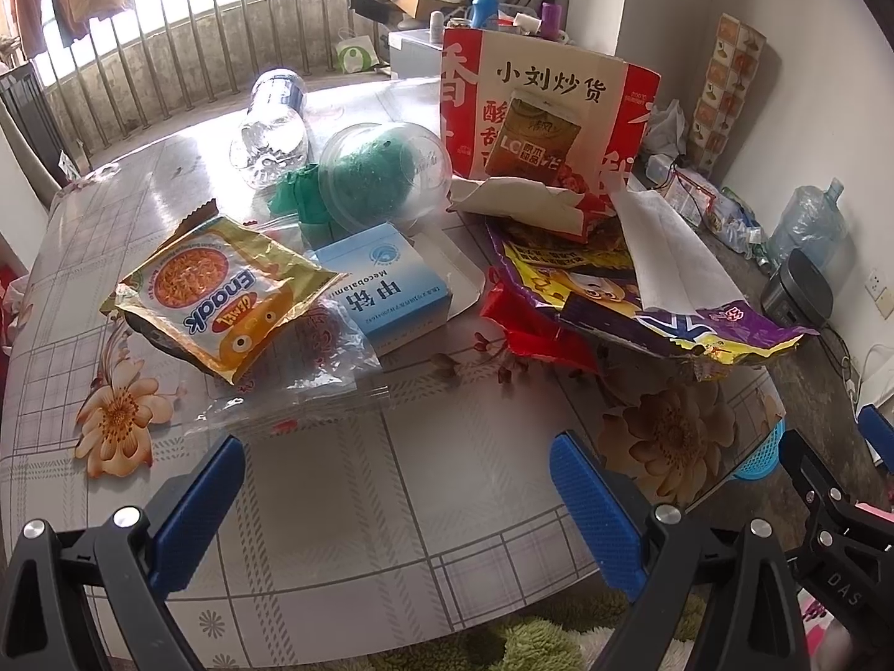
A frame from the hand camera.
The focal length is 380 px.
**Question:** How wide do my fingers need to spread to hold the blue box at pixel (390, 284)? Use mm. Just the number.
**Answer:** 75

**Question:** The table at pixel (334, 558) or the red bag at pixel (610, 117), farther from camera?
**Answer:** red bag

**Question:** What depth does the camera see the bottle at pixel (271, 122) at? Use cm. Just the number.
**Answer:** 27.8

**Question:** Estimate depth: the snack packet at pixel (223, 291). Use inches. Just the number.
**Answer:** 7.2

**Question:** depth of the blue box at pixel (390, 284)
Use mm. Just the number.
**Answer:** 207

